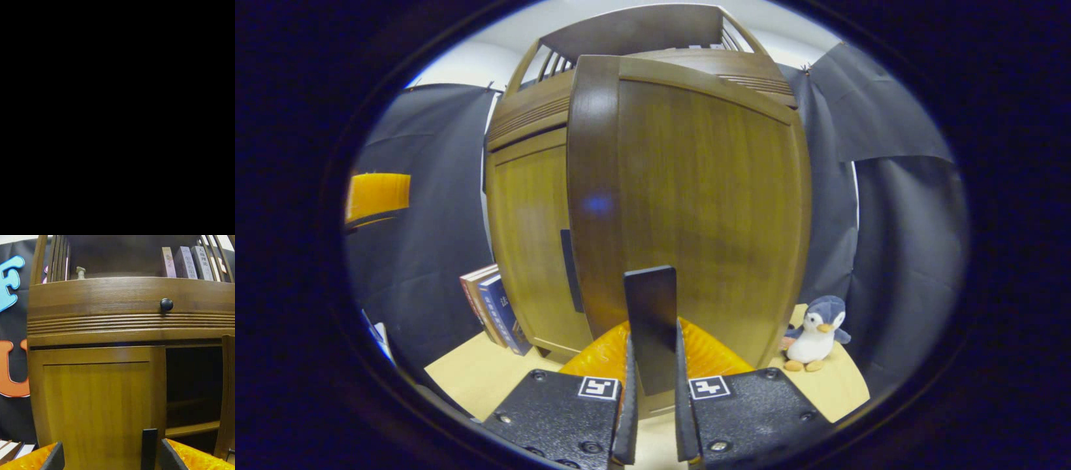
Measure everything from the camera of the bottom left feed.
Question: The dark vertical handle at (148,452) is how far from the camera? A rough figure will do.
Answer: 351 millimetres.

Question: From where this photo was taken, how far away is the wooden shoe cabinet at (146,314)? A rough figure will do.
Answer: Roughly 363 millimetres from the viewpoint.

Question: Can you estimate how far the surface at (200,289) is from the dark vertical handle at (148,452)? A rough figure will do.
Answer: Somewhere around 415 millimetres.

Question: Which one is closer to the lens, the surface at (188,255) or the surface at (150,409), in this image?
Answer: The nearer one is the surface at (150,409).

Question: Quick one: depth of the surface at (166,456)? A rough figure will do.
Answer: 126 millimetres or so.

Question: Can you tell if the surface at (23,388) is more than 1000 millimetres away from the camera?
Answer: no

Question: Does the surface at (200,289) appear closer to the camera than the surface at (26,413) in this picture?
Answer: yes

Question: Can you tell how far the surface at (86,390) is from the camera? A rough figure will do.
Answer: Close to 357 millimetres.

